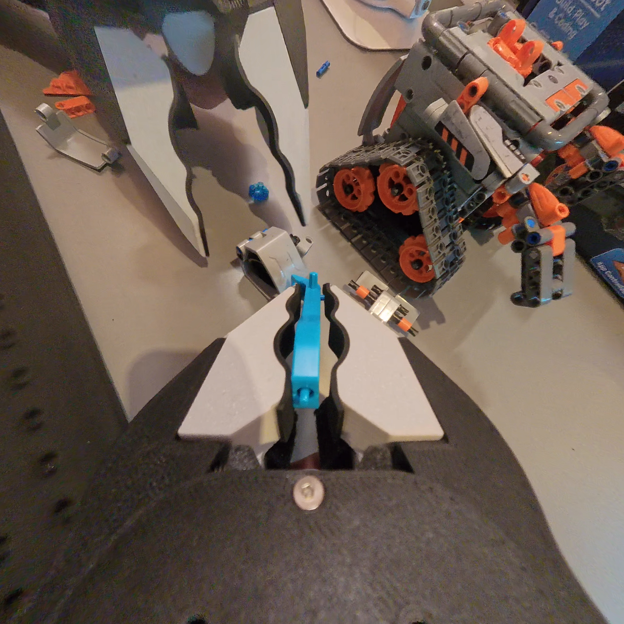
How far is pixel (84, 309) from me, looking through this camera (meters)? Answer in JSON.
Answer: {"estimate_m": 0.160}
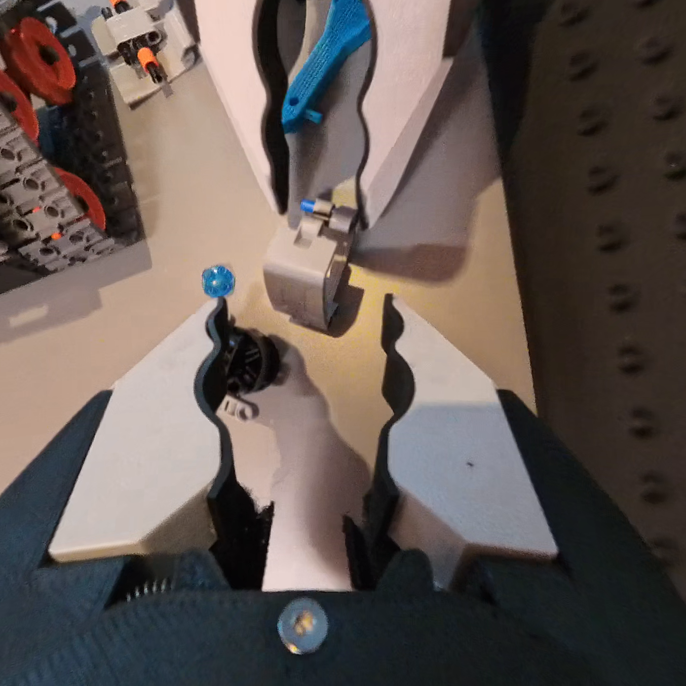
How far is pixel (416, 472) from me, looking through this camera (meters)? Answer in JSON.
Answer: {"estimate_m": 0.074}
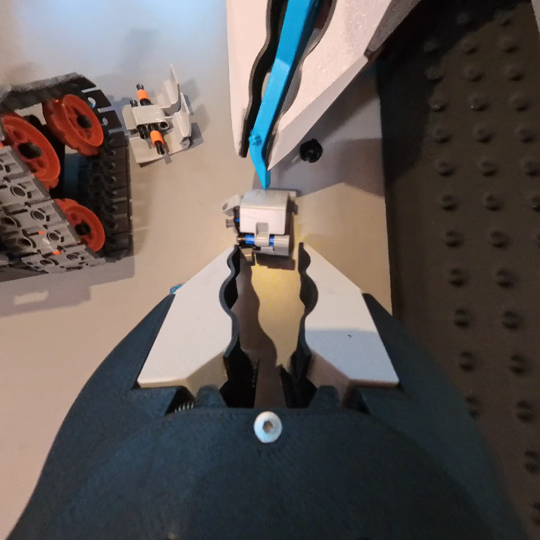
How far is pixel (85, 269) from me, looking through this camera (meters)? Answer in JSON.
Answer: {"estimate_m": 0.165}
